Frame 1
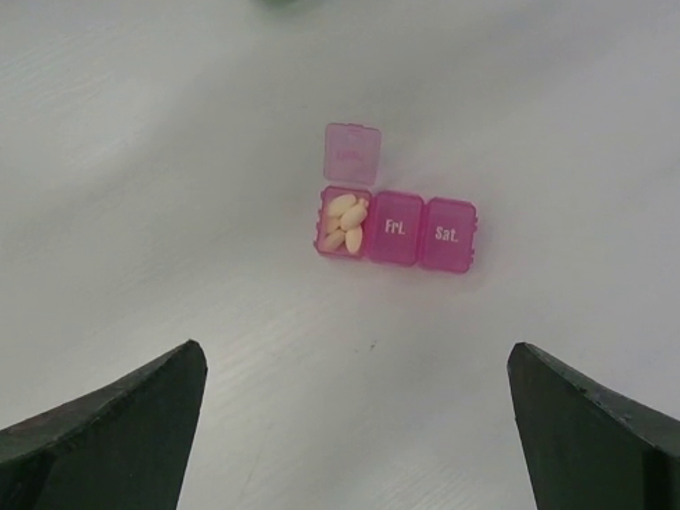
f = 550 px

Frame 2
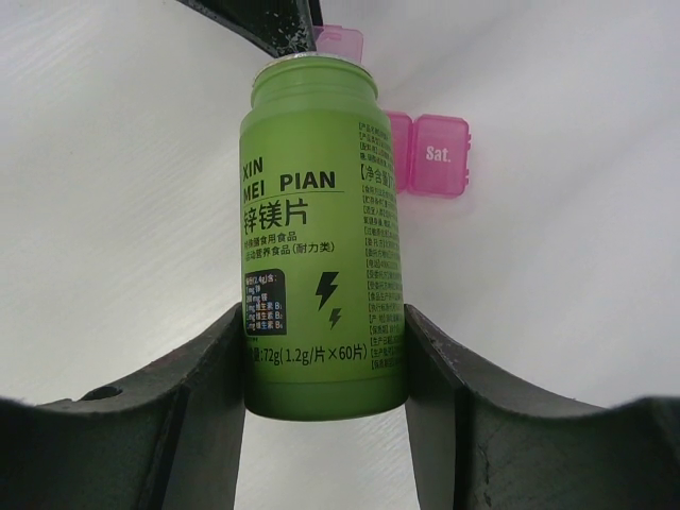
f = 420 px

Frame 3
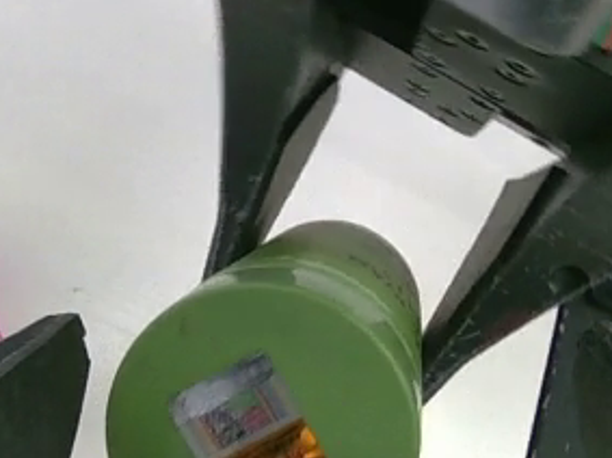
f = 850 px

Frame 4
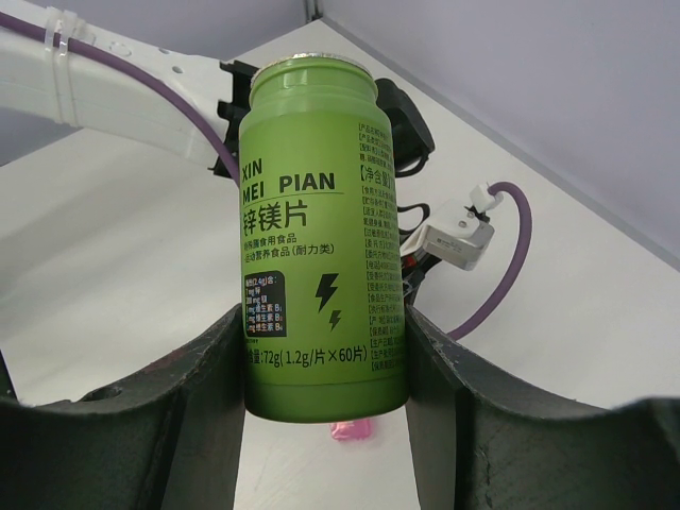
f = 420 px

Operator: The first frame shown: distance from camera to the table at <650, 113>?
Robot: 32.6 cm
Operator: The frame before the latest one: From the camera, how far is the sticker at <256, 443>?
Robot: 12.8 cm
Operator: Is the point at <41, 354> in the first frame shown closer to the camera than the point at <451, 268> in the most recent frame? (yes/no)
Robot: yes
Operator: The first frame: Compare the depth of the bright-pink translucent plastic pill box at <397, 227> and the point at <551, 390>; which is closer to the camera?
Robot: the point at <551, 390>
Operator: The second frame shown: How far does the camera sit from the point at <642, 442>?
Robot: 3.6 cm
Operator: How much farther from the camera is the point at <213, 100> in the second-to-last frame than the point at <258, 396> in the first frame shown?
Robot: 20.8 cm
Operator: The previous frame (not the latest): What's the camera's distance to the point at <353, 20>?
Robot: 18.5 cm
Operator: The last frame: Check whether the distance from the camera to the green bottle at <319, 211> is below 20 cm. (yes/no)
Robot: yes
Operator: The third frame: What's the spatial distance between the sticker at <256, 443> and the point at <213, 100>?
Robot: 40.0 cm
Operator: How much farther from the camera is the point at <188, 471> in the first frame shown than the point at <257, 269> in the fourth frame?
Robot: 18.1 cm
